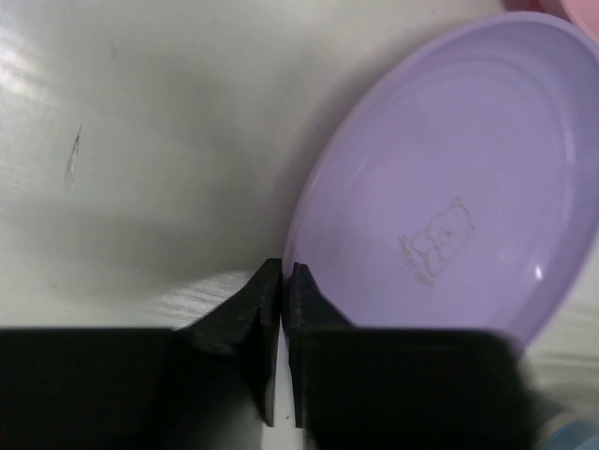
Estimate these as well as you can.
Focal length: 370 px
Checking: how far is the surface at (284, 280) from my camera right now (centimetres)?
=> 13.3
How much distance separates the camera from the surface at (109, 88) (centimetres)?
=> 10.8
depth from camera for the surface at (271, 94)
I need it in centimetres.
=> 13.1
How far does the surface at (581, 70) lie from the point of view of this shot (centimetres)?
=> 16.8
What is the distance between the camera and the surface at (530, 191) (centimetres)?
=> 20.3
